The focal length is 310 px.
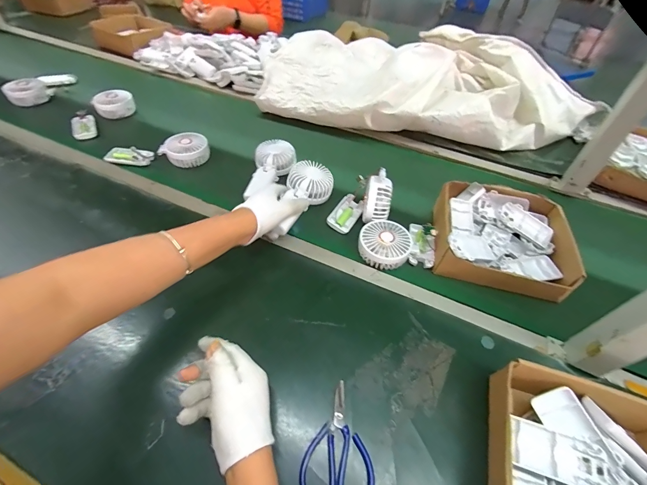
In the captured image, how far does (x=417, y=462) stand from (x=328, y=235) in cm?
36.4

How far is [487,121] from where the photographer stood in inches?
28.40

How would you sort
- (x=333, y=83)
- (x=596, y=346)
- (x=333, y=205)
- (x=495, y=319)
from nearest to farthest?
(x=596, y=346), (x=495, y=319), (x=333, y=205), (x=333, y=83)

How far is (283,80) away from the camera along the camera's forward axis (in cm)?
82.8

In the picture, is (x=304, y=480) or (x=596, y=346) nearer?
(x=304, y=480)

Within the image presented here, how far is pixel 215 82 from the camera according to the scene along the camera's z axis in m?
0.915

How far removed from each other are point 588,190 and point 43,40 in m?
1.746

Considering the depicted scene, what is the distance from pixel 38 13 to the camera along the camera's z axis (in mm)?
1270

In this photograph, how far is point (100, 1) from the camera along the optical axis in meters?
1.432

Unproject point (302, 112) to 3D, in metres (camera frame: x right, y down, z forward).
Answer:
(-0.055, -0.337, 0.801)

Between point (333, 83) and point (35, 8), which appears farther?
point (35, 8)

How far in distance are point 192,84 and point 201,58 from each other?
89mm

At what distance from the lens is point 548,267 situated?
1.670 feet

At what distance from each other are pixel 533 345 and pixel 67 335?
1.903 feet

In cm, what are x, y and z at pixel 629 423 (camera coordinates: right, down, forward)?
(35.7, 21.2, 35.9)

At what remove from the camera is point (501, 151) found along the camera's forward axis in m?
0.759

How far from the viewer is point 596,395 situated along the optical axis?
0.342 m

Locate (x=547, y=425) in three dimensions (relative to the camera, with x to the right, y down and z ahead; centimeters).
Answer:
(24.0, 19.6, 33.0)

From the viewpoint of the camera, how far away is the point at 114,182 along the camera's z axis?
1.991 ft

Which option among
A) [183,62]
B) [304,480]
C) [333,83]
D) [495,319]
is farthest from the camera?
[183,62]

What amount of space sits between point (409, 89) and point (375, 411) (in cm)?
71.2

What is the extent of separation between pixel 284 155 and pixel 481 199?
1.329 ft
